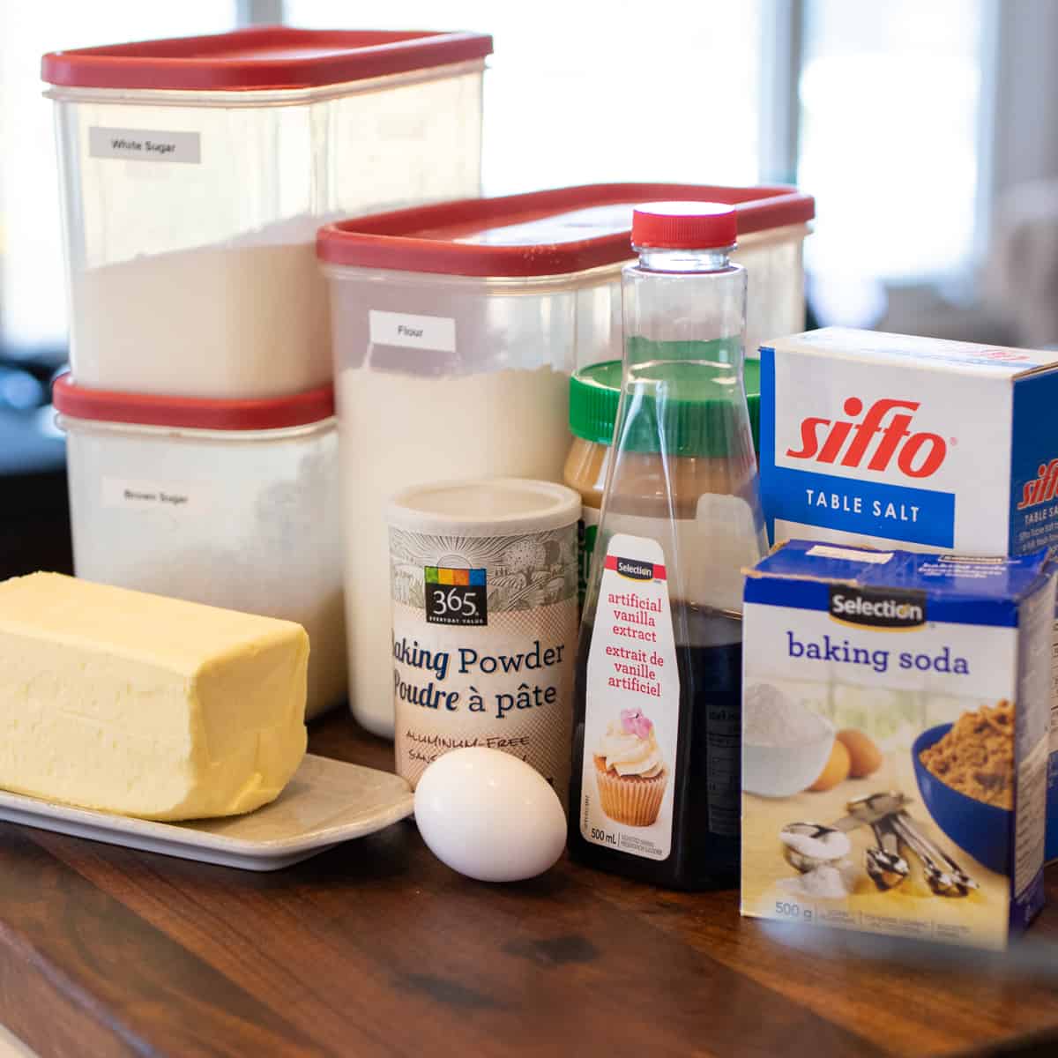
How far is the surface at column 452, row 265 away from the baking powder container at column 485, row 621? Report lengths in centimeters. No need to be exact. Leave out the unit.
15

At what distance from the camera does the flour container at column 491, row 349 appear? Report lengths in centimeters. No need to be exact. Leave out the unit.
100

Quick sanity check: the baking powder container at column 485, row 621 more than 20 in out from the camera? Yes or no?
Yes

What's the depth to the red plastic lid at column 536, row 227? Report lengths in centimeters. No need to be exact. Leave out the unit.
107

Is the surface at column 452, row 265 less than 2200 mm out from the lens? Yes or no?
Yes

